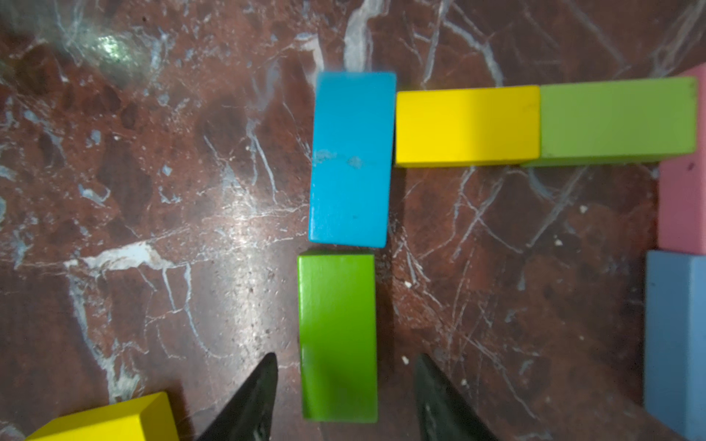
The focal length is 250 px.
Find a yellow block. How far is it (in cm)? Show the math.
Location: (462, 127)
Edge pixels: (396, 130), (539, 124)
Apparent size = √((539 - 396)² + (130 - 124)²) = 143 px
Actual size ≈ 5.0 cm
Depth = focal length × actual size / apparent size = 250 × 5.0 / 143 = 8.7 cm
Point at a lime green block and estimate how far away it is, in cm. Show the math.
Location: (337, 278)
Edge pixels: (336, 254), (339, 421)
Apparent size = √((339 - 336)² + (421 - 254)²) = 167 px
Actual size ≈ 6.1 cm
Depth = focal length × actual size / apparent size = 250 × 6.1 / 167 = 9.1 cm
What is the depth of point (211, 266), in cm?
11.2
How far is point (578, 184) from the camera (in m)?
0.099
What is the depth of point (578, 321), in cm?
10.1
